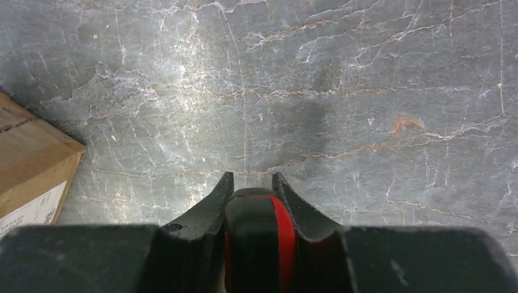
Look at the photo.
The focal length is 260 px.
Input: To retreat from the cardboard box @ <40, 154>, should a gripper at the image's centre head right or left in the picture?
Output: Right
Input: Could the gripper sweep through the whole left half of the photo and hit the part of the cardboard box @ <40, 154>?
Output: Yes
